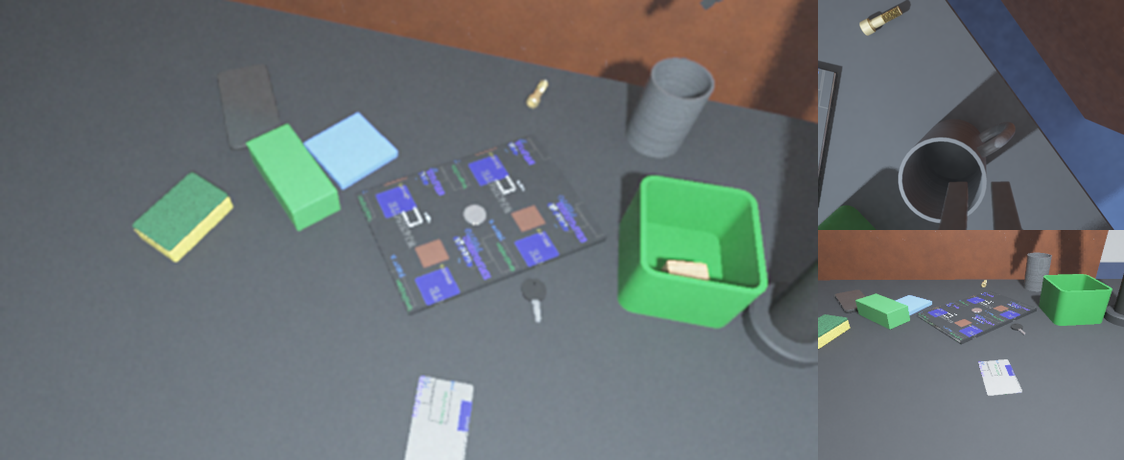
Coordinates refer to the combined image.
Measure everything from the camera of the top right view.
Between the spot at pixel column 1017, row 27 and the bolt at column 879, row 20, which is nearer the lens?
the bolt at column 879, row 20
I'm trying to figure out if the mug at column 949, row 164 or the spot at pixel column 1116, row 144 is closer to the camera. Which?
the mug at column 949, row 164
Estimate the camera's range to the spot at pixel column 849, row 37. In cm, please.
approx. 32.0 centimetres
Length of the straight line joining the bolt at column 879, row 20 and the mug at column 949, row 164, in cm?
approx. 17.1 centimetres
